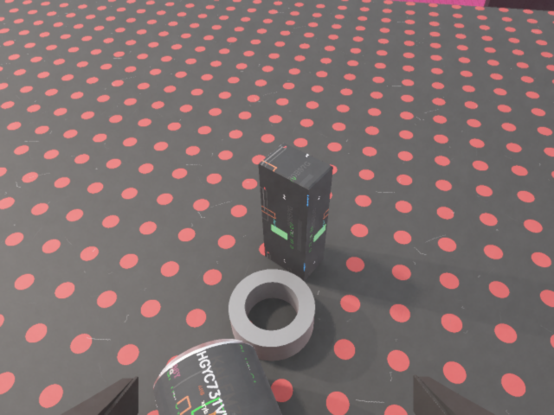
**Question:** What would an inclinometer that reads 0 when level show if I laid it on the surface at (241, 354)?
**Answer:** approximately 43°

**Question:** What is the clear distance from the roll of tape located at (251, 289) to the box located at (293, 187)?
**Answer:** approximately 1cm

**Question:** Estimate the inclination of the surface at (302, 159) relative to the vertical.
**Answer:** approximately 90°

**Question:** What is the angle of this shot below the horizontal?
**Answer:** approximately 47°

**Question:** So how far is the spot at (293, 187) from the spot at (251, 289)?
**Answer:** approximately 7cm

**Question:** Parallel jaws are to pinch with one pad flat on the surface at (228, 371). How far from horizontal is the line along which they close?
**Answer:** approximately 69°

